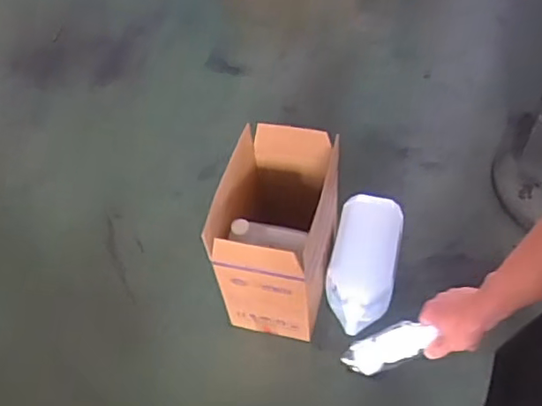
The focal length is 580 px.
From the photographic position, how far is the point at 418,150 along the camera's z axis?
1899 mm

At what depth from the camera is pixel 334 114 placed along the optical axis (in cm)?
201.5

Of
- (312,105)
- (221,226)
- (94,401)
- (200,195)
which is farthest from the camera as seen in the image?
(312,105)

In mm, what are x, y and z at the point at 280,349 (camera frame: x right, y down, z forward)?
(25, 399, 1586)

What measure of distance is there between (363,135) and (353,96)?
0.177 meters

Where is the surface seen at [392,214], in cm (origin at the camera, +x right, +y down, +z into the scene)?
(32.8, 3.0, 156.8)

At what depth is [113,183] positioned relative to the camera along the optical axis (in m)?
2.223

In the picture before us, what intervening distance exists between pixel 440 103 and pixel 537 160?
0.434 meters

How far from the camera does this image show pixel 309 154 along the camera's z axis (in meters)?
1.483

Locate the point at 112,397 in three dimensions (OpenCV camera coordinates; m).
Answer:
(-0.419, 0.515, 1.536)

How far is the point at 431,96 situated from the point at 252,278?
1.100 meters

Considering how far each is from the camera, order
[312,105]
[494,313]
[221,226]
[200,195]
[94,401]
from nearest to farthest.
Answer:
[494,313] < [221,226] < [94,401] < [200,195] < [312,105]

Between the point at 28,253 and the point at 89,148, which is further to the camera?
the point at 89,148

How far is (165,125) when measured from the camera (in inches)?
87.63

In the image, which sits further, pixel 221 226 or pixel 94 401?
pixel 94 401

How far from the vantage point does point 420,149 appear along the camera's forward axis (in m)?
1.909

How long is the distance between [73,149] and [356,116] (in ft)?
3.521

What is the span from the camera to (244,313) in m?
1.527

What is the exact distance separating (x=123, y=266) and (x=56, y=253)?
0.189m

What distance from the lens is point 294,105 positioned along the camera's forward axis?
2.023 metres

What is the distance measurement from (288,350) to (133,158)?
1039 mm

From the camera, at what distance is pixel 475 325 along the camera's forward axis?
69.8 centimetres
